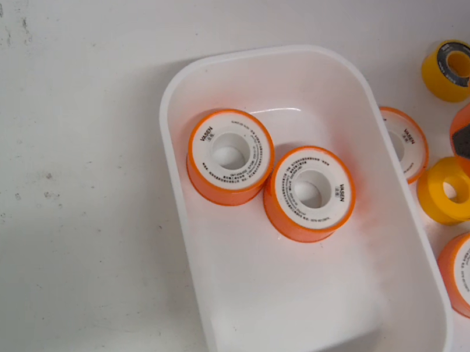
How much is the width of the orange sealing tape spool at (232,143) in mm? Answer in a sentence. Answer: To fit around the orange sealing tape spool at (232,143), the fingers should spread 68mm.
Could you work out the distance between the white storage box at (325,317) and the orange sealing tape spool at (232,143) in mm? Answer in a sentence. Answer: The real-world distance between the white storage box at (325,317) and the orange sealing tape spool at (232,143) is approximately 152mm.
